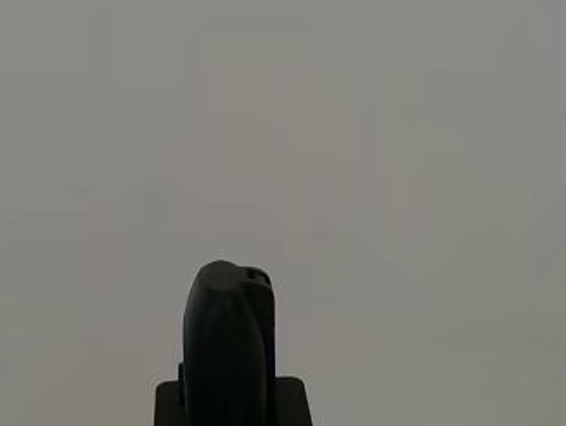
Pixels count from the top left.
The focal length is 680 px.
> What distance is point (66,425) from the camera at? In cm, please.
60.8
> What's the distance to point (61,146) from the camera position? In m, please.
0.546
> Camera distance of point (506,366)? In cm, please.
49.0
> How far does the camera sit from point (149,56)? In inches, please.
20.1
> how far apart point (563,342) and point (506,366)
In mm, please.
41
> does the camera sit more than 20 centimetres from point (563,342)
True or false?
true
